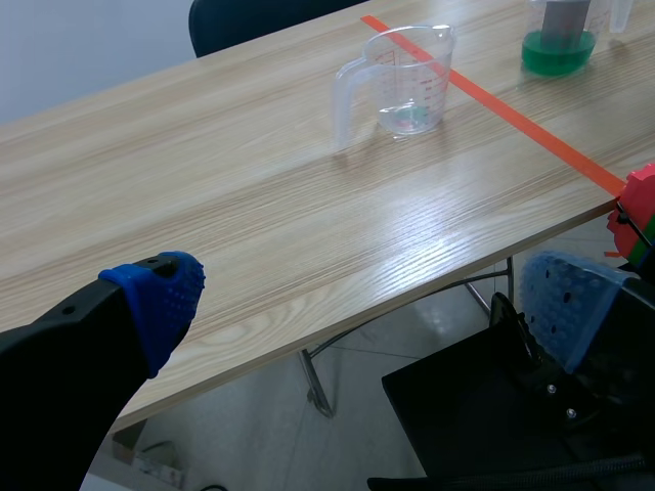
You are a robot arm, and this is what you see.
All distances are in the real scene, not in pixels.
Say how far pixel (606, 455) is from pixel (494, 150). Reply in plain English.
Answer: Close to 12.8 inches.
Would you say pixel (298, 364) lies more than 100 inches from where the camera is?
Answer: no
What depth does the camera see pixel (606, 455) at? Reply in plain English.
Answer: The depth is 15.6 inches.
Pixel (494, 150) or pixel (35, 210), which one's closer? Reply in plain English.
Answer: Pixel (494, 150) is the nearer one.
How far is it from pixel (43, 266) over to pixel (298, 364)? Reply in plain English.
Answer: Close to 30.5 inches.
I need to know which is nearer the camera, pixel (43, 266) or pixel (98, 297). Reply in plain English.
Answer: Pixel (98, 297).
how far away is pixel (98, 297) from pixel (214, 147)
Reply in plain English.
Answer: That's roughly 17.5 inches.
